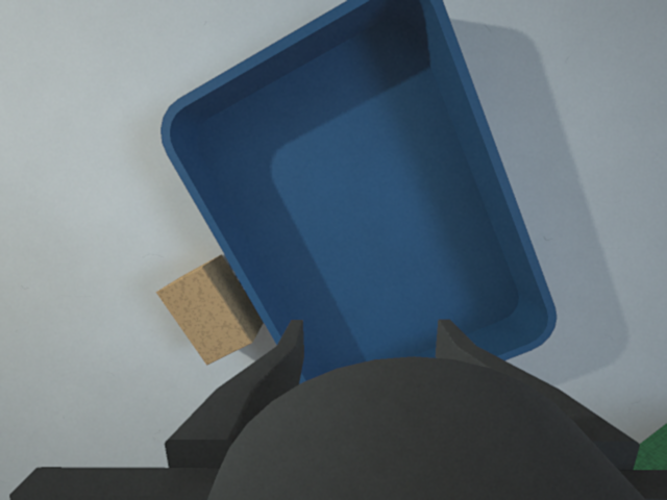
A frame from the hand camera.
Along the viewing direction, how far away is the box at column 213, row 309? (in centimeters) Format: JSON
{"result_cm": 24.0}
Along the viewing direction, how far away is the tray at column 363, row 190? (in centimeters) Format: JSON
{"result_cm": 25.1}
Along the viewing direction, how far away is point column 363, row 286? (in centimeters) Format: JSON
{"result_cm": 26.9}
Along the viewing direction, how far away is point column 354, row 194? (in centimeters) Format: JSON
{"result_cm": 25.2}
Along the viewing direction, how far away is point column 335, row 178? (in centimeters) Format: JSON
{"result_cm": 24.9}
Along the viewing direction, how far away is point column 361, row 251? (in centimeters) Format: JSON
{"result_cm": 26.2}
